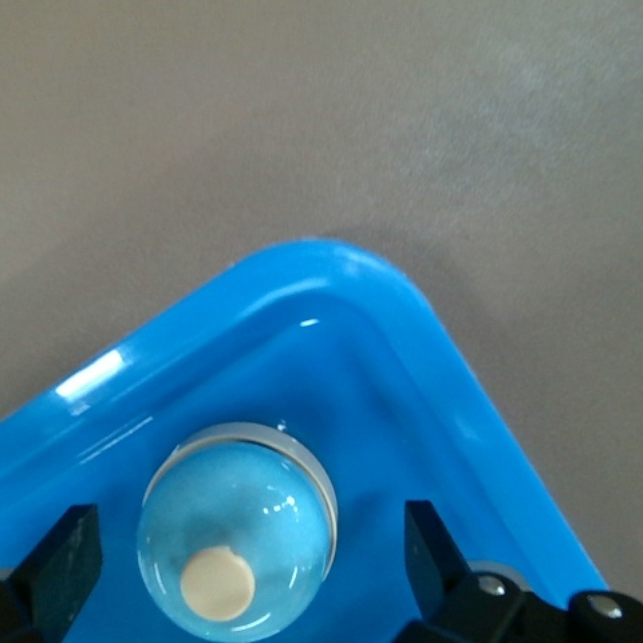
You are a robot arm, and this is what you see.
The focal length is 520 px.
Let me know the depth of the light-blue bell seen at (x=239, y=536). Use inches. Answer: 5.5
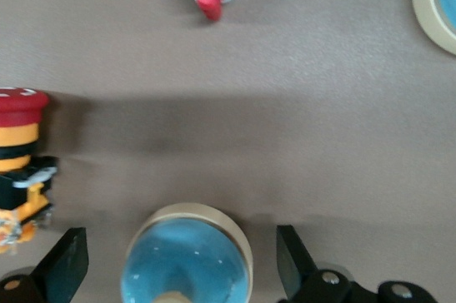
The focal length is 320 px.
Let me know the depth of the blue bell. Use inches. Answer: 5.3
